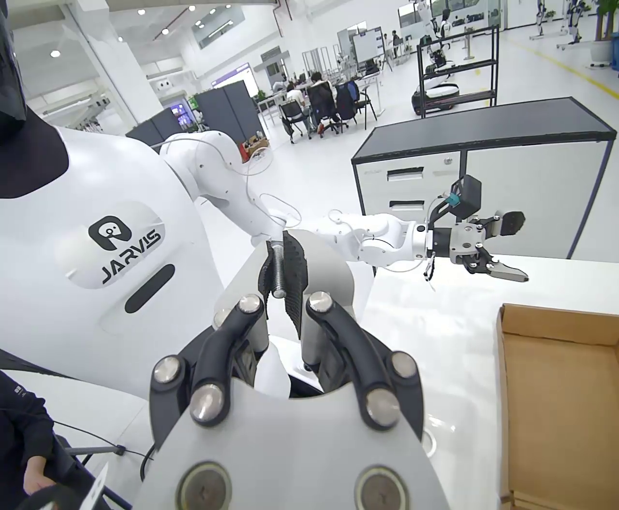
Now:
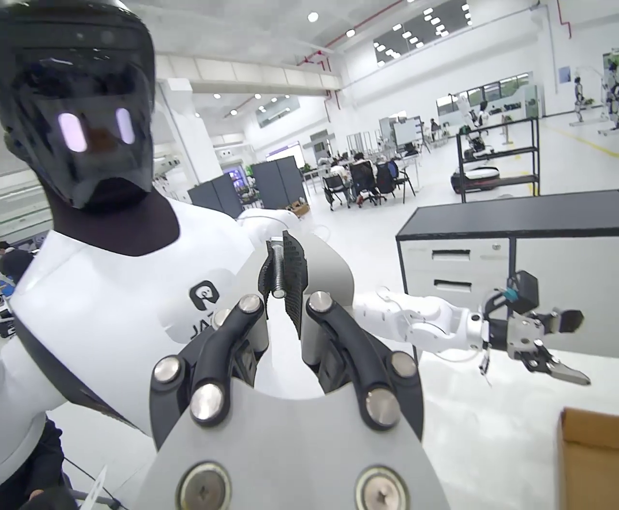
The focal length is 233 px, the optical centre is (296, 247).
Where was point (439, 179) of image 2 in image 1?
[401, 101]
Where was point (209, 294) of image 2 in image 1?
[116, 232]
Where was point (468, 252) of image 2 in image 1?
[421, 169]
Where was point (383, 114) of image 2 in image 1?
[341, 26]
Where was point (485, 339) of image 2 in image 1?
[429, 247]
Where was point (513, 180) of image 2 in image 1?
[472, 97]
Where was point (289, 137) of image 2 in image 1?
[237, 58]
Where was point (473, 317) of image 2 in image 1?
[418, 228]
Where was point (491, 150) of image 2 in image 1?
[452, 65]
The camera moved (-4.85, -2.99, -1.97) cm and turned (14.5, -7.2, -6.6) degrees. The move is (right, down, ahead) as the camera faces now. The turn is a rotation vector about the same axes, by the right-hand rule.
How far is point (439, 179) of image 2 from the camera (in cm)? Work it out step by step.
In image 1: (401, 101)
Lens distortion: too large to triangulate
Depth by eye ≈ 409.0 cm
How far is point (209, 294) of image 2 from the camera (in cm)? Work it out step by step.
In image 1: (116, 232)
Lens distortion: small
Corrected for the turn = (116, 232) rotated by (-14.5, 7.2, 6.6) degrees = (157, 273)
Parallax in x = 157 - 209 = -52 px
Pixels from centre = 157 - 296 = -139 px
Depth = (focal length × move right - pixels from centre × move ahead) / parallax = (233 × (-4.85) - (-139) × (-1.97)) / (-52) = (-1130.05 - 273.83) / (-52) = -1403.88 / (-52) = 27.0 cm
